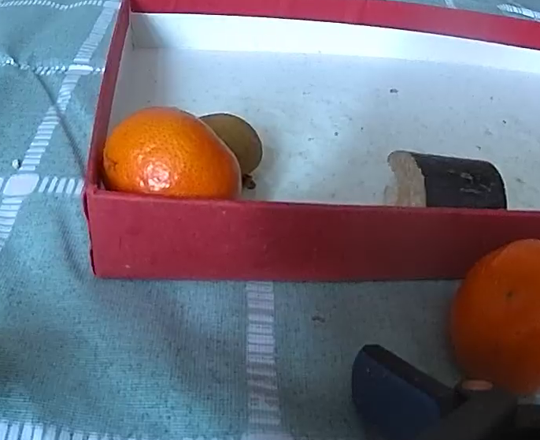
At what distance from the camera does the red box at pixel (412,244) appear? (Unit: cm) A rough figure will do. About 18 cm
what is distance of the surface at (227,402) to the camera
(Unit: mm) About 147 mm
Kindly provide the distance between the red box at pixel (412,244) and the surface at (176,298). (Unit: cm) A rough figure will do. About 7 cm
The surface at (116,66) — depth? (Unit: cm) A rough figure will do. About 24 cm
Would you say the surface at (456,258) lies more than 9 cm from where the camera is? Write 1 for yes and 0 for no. 1
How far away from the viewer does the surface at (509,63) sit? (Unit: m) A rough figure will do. About 0.35 m
